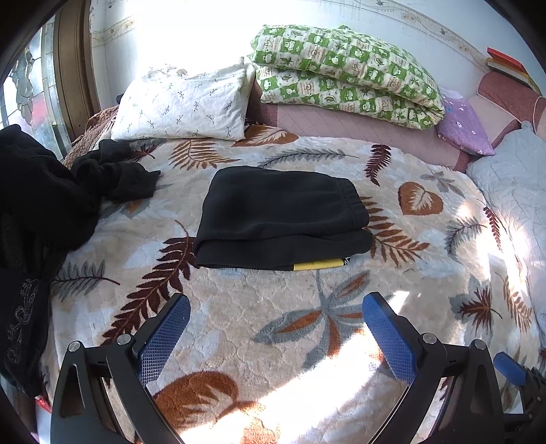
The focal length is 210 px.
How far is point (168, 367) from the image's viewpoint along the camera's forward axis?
0.156m

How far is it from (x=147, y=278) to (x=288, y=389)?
0.662ft

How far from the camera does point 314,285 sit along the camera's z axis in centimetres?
23.7

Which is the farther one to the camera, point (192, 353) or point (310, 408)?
point (192, 353)

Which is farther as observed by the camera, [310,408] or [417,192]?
[417,192]

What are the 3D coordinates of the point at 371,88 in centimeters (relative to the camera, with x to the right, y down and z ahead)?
(23.4, -35.8, 38.8)

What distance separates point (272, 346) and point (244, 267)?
0.302ft

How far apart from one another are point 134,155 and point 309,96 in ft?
1.522

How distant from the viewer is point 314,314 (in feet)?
0.706

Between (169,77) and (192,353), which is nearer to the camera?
(192,353)

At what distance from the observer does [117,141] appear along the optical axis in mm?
415

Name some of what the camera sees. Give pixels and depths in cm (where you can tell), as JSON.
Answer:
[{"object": "pale grey quilt", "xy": [512, 184]}, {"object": "white pillow", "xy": [184, 102], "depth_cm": 39.9}, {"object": "folded green checked quilt", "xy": [345, 72], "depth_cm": 33.7}, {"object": "purple cushion", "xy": [464, 126]}, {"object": "leaf-patterned blanket", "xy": [273, 324], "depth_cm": 20.5}]

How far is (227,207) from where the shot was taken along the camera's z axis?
0.239 meters

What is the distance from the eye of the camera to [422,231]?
31.3 cm

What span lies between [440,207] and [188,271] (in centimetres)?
50.7

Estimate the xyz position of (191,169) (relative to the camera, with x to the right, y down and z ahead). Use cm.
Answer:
(-16.8, -12.9, 38.0)

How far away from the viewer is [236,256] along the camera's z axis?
8.75 inches

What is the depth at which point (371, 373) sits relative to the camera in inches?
6.52
